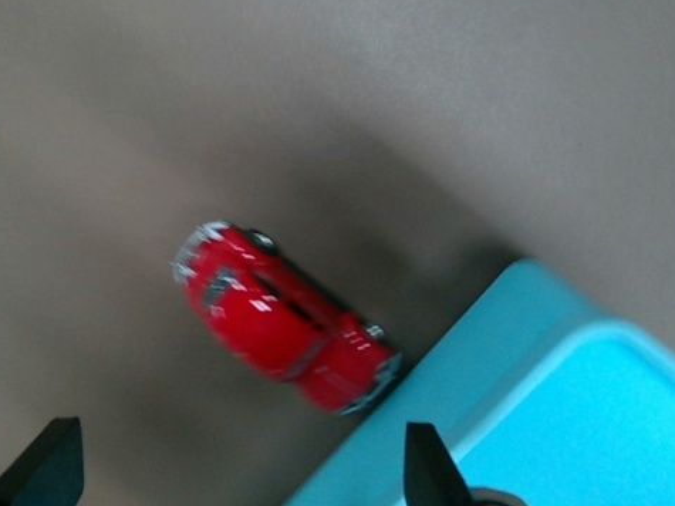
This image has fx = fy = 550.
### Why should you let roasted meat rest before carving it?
Resting helps the meat hold on to its juices when it is cut.

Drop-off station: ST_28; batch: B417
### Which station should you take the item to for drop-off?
Station ST_28

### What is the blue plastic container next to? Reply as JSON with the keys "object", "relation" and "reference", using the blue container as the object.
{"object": "blue container", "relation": "next to", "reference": "red toy car"}

### What's the range from the camera to the toy @ column 284, row 314?
Along the camera's viewing axis, the toy @ column 284, row 314 is 9.5in out.

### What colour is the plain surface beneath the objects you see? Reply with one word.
Grey

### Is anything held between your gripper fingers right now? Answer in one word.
No

### Ignore everything else; how wide is the toy @ column 284, row 314?
The breadth of the toy @ column 284, row 314 is about 2.0in.

